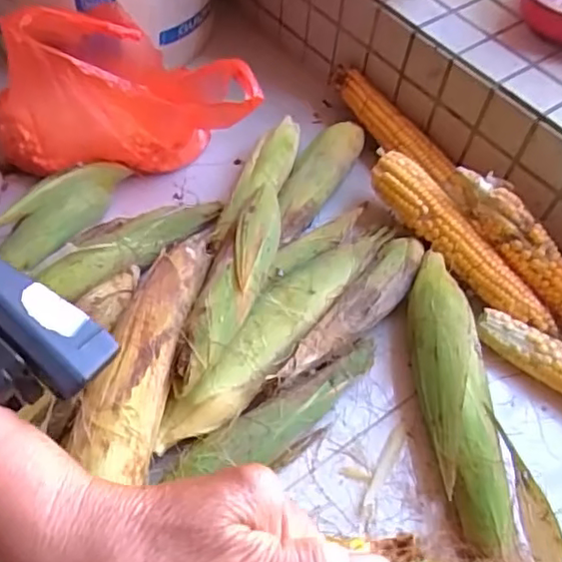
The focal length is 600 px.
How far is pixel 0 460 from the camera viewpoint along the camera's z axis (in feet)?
0.638

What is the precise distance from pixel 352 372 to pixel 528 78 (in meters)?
0.310

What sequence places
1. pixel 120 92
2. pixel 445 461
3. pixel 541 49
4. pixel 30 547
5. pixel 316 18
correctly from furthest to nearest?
pixel 316 18, pixel 541 49, pixel 120 92, pixel 445 461, pixel 30 547

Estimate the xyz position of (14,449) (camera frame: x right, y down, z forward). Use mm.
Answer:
(-91, 57, 199)

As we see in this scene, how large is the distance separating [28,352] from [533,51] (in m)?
0.541

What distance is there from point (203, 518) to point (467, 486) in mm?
293

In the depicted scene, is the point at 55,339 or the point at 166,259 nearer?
the point at 55,339

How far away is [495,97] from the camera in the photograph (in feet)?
1.764

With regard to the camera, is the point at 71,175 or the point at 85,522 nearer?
the point at 85,522

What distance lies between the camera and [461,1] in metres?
0.605

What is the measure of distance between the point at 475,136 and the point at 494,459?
307 millimetres

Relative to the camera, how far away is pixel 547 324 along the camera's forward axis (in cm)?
52.8

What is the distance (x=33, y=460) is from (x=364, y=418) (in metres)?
0.332

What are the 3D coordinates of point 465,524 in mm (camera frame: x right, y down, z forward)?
(132, 174, 435)

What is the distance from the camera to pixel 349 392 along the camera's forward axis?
0.498m

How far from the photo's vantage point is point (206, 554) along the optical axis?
193 mm

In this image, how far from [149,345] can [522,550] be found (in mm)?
294

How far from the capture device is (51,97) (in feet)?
1.748

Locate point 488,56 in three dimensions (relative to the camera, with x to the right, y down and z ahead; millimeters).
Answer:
(192, -208, 563)

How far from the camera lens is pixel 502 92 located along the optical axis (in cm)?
53.5

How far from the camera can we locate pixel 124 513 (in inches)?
7.81

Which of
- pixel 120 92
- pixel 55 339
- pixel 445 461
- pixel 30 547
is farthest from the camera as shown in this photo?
pixel 120 92

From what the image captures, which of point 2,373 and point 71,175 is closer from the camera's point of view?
point 2,373
